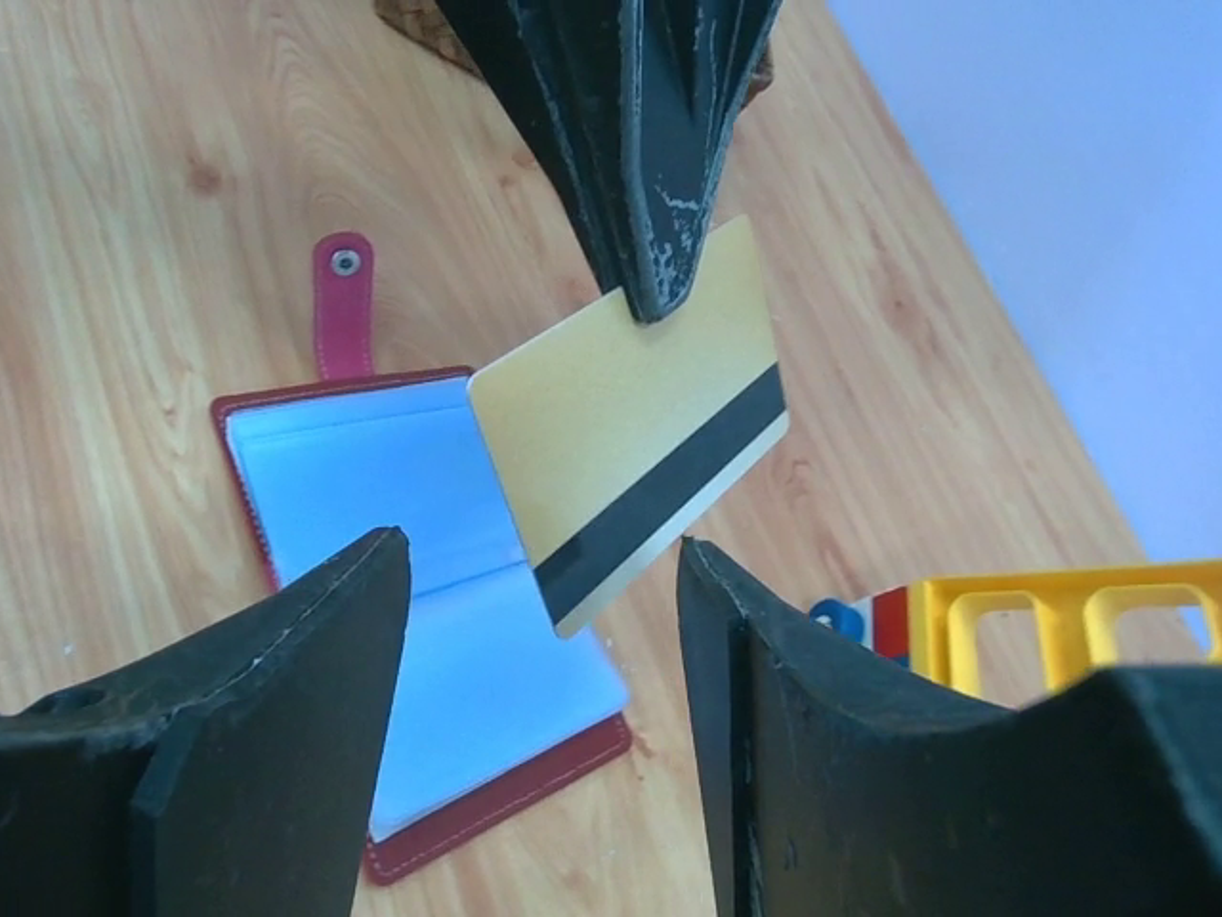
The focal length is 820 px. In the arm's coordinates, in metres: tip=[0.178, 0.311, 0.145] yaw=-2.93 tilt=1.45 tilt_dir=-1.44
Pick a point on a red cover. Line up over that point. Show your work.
Red cover: at (577, 755)
Where the gripper would land: (539, 553)
Gap right in the image ≈ 0.090 m
Gap up in the image ≈ -0.004 m
Image right, in the arm's axes = (cos(yaw), sin(yaw)) = (cos(-2.93), sin(-2.93)) = (-0.978, -0.210)
Image up, in the arm's axes = (-sin(yaw), cos(yaw)) = (0.210, -0.978)
Move = gap right × image right + gap up × image up = 0.090 × (-0.978, -0.210) + (-0.004) × (0.210, -0.978) = (-0.089, -0.015) m
New position = tip + move = (0.178, 0.311) + (-0.089, -0.015) = (0.089, 0.296) m
Length of the move = √((-0.089)² + (-0.015)²) = 0.090 m
Lined up to begin with (within 0.02 m)? 0.090 ≥ 0.02, so no
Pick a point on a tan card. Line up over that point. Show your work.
Tan card: at (632, 411)
Where the gripper would land: (539, 553)
Gap right in the image ≈ 0.010 m
Gap up in the image ≈ 0.026 m
Image right, in the arm's axes = (cos(yaw), sin(yaw)) = (cos(-2.93), sin(-2.93)) = (-0.978, -0.210)
Image up, in the arm's axes = (-sin(yaw), cos(yaw)) = (0.210, -0.978)
Move = gap right × image right + gap up × image up = 0.010 × (-0.978, -0.210) + 0.026 × (0.210, -0.978) = (-0.004, -0.028) m
New position = tip + move = (0.178, 0.311) + (-0.004, -0.028) = (0.174, 0.283) m
Length of the move = √((-0.004)² + (-0.028)²) = 0.028 m
Lined up to begin with (within 0.02 m)? 0.028 ≥ 0.02, so no
